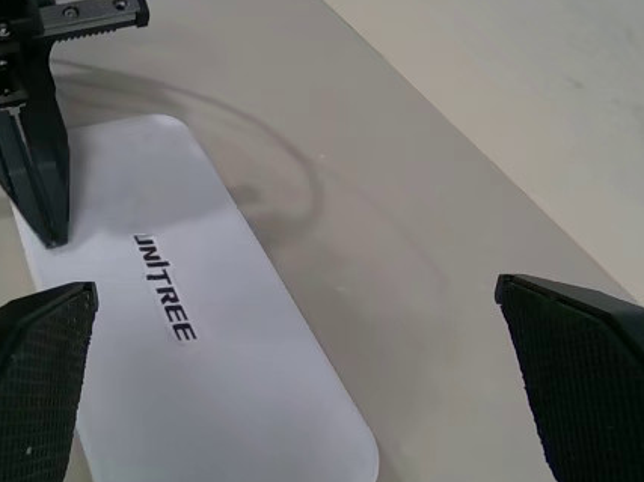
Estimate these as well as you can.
<question>Can you tell if the spot at pixel (582, 461) is closer to the camera than the spot at pixel (607, 27)?
(A) No
(B) Yes</question>
<answer>(B)</answer>
<question>Can you tell if the spot at pixel (80, 5) is closer to the camera than the spot at pixel (249, 140)?
(A) No
(B) Yes</question>
<answer>(B)</answer>
<question>Can you tell if the spot at pixel (551, 303) is closer to the camera than the spot at pixel (625, 54)?
(A) Yes
(B) No</question>
<answer>(A)</answer>
